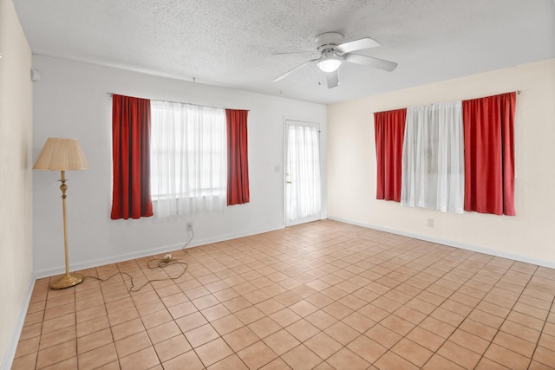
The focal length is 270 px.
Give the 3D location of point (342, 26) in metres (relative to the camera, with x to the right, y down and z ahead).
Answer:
(0.61, -1.47, 2.49)

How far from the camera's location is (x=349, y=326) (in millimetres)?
2266

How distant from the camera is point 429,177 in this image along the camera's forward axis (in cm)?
450

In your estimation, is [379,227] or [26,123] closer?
[26,123]

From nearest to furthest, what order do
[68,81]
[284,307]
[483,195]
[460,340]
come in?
1. [460,340]
2. [284,307]
3. [68,81]
4. [483,195]

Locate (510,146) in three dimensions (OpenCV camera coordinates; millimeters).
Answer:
(3152, -528, 3648)

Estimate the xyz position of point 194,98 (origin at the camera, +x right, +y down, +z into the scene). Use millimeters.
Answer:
(-1315, -1377, 4281)

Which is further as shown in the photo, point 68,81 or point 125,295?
point 68,81

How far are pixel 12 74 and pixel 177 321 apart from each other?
246cm

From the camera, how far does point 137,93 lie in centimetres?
377

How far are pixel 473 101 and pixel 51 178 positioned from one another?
18.8 ft

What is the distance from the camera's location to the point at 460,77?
13.4 ft

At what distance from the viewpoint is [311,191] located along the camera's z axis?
600cm

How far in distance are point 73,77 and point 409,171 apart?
5168 mm

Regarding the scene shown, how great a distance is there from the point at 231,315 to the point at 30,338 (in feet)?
5.11

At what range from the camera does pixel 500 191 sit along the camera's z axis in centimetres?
373

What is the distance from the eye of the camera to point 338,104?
598 cm

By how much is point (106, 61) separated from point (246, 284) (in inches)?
126

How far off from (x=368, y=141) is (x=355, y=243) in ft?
7.10

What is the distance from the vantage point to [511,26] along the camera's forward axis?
251cm

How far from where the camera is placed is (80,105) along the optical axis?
3.38 metres

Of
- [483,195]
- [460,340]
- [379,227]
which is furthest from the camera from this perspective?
[379,227]

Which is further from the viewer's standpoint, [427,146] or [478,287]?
[427,146]
